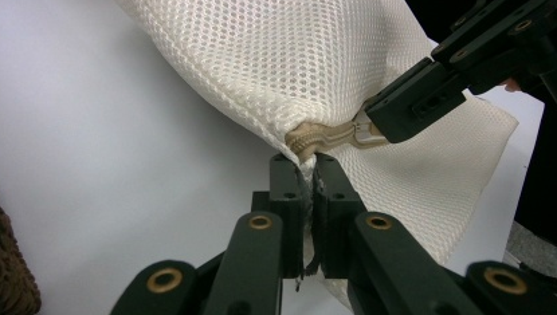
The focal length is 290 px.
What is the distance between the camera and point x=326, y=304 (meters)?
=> Close to 0.137 meters.
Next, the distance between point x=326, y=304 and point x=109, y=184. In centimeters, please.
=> I'd say 12.1 centimeters.
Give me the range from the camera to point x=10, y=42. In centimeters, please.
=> The depth is 18.4 centimeters.
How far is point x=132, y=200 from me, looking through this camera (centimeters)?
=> Its depth is about 14.1 centimeters.
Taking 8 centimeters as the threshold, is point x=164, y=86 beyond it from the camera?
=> yes
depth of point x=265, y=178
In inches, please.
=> It's 6.9 inches away.
